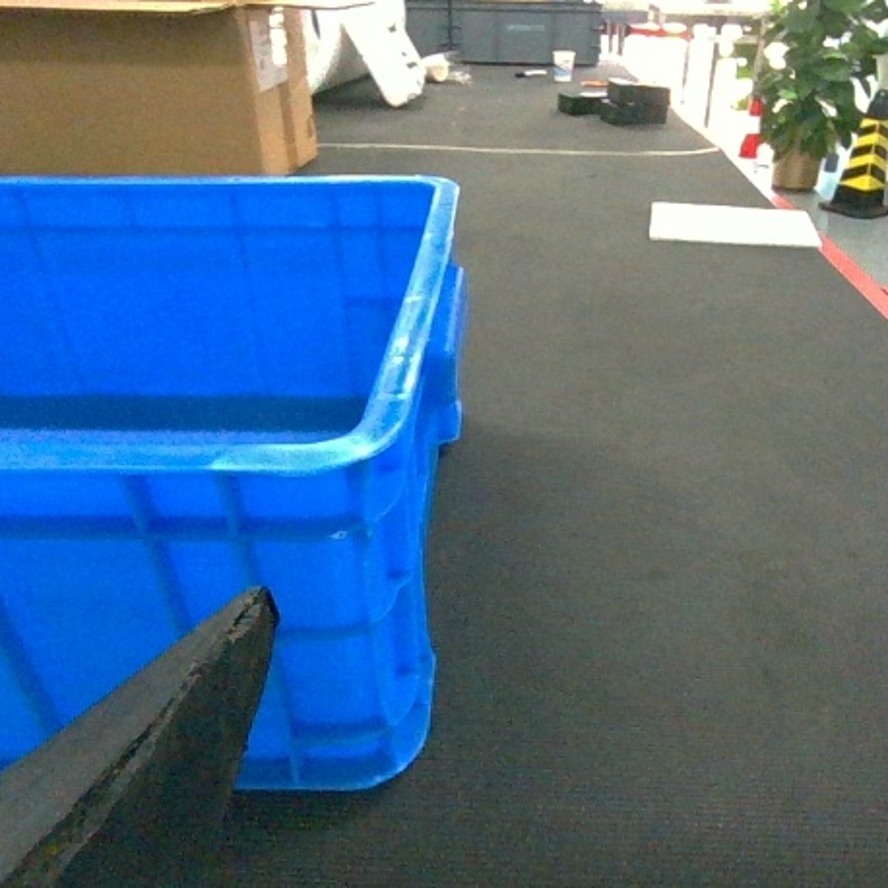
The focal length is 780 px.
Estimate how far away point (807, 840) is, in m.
0.305
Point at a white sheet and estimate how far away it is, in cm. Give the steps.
Position in the image: (735, 225)
Endpoints: (650, 220), (814, 230)
Apparent span = sqrt((814 - 650)**2 + (230 - 220)**2) = 164 px
Physical span ~ 21.5 cm
Distance = focal length * physical span / apparent span = 780 * 21.5 / 164 = 102.3 cm
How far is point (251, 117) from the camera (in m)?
1.102
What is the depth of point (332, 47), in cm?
172.0
